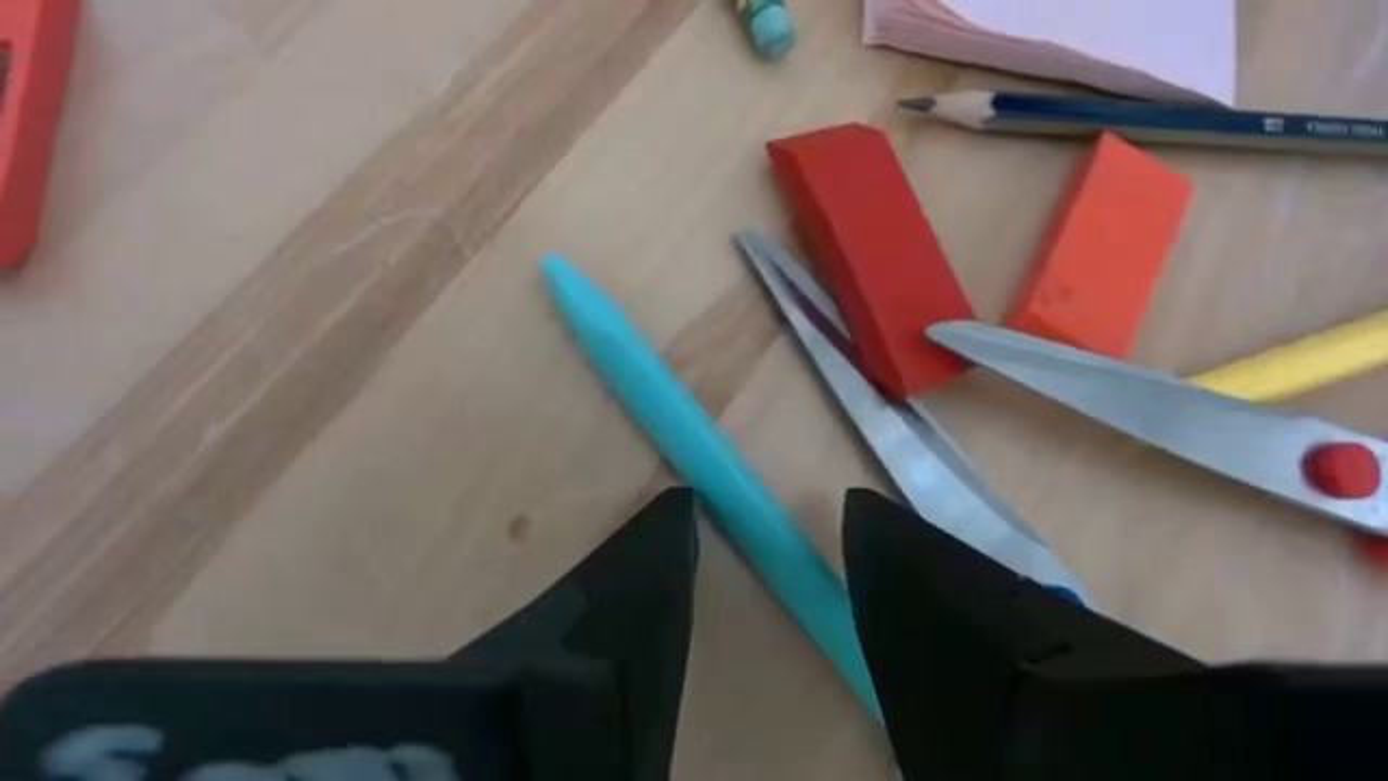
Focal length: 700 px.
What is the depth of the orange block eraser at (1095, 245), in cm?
13.5
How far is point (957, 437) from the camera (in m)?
0.121
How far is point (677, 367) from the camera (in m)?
0.114
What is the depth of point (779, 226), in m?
0.122
